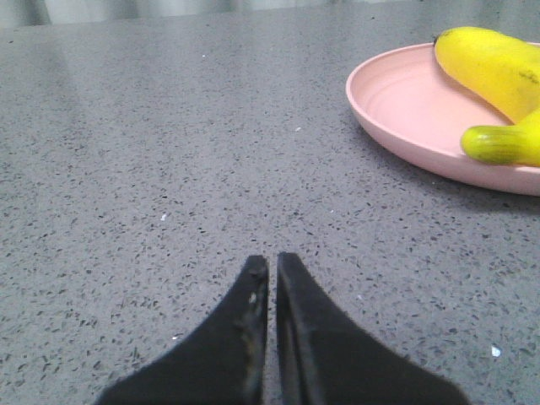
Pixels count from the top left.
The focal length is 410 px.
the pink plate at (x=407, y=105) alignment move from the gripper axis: right: 4.1 inches, then up: 0.8 inches
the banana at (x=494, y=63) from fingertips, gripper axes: right: 5.7 inches, then up: 2.0 inches, then forward: 7.1 inches
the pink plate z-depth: 12.1 inches
